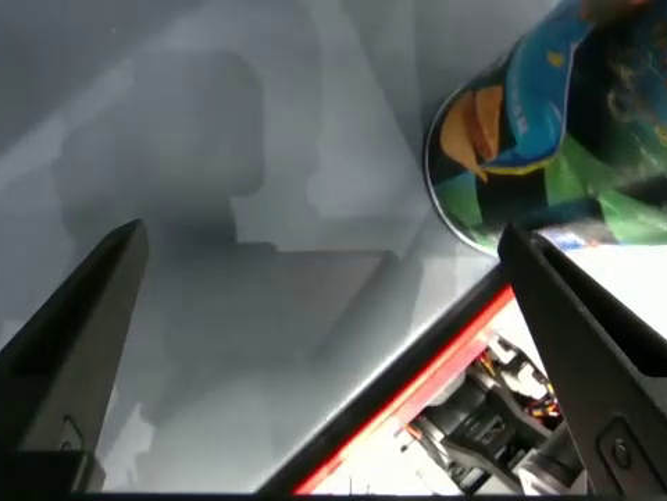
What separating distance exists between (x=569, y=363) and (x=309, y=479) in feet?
0.308

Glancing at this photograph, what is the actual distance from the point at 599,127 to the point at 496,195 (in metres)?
0.038

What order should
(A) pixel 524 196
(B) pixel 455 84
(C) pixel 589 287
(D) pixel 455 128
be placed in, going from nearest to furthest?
(C) pixel 589 287 → (A) pixel 524 196 → (D) pixel 455 128 → (B) pixel 455 84

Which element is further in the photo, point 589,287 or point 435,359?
point 435,359

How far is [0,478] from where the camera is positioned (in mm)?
58

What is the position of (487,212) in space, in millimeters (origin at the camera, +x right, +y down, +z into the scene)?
(47, -12, 146)

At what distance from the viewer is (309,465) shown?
15.4cm

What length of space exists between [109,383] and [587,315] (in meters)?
0.102

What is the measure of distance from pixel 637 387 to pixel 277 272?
106 mm

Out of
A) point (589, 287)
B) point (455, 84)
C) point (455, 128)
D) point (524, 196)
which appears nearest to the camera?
point (589, 287)

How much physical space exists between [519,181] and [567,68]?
3.0cm

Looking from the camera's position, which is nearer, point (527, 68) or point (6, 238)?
point (527, 68)

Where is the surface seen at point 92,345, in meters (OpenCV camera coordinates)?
(-0.050, 0.020, 0.088)

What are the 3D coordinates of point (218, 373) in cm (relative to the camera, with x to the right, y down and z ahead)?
(-3.9, 4.2, 15.1)

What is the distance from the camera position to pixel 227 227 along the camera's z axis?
0.515 ft

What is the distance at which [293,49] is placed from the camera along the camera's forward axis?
0.167 m

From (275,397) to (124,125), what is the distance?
0.109 meters

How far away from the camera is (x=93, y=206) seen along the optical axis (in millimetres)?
151

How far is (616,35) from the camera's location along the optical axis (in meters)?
0.096

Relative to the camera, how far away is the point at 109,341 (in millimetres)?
97

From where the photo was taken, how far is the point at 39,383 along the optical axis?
7.2 centimetres

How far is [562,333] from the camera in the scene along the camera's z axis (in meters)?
0.104
